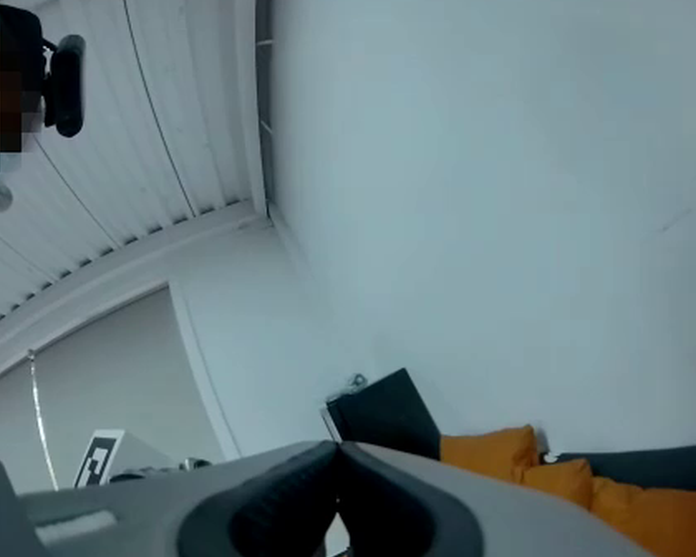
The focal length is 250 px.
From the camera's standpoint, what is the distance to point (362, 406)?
105.1cm

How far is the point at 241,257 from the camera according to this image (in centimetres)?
219.1

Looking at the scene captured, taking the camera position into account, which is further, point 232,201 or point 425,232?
point 232,201

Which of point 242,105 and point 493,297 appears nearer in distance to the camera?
point 493,297

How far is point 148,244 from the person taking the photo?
2.008 m

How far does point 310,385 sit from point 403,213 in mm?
1386

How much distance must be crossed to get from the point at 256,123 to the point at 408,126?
4.472ft

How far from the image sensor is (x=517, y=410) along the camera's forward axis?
622mm

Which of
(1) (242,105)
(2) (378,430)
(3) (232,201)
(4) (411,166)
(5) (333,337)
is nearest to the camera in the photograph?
(4) (411,166)

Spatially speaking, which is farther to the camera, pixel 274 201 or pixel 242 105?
pixel 274 201

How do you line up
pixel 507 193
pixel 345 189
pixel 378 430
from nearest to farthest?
pixel 507 193 → pixel 378 430 → pixel 345 189

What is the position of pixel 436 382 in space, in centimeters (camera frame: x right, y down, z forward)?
(38.7, 43.7, 98.5)

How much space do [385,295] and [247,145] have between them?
1521mm

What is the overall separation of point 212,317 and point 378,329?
139.3cm

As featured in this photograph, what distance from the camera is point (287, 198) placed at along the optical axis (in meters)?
2.010

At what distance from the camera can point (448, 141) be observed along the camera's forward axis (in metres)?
0.623

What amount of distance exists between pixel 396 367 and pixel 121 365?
2301 mm

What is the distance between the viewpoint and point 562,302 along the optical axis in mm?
464

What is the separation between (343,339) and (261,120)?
1.801 m

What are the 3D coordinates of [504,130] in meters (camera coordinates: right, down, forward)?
(0.341, -0.336, 0.476)

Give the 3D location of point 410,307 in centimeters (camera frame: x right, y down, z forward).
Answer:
(26.0, 11.8, 102.3)

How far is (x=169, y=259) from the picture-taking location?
2085 millimetres

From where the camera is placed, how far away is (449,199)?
0.688 meters
